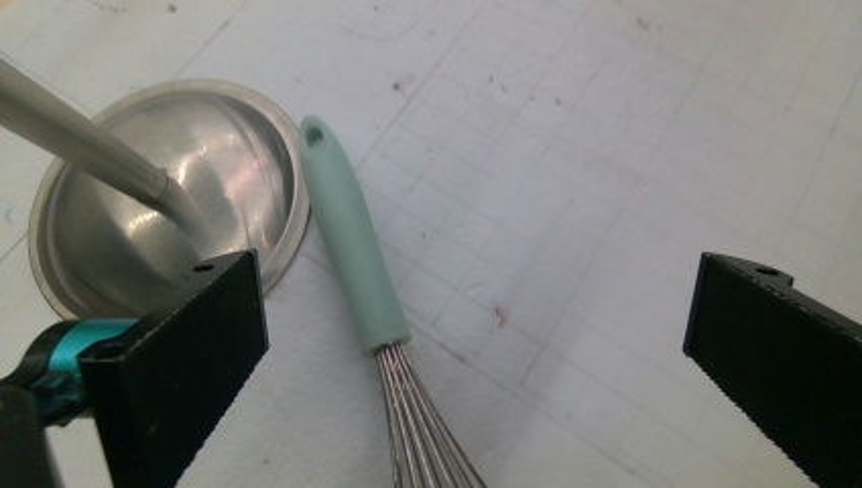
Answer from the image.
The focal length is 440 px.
The mint-green handle doesn't move. Which direction in the frame, up or down, does the whisk have to travel to reach it?
Up.

Is the mint-green handle over 5 centimeters wide? Return a boolean.
False

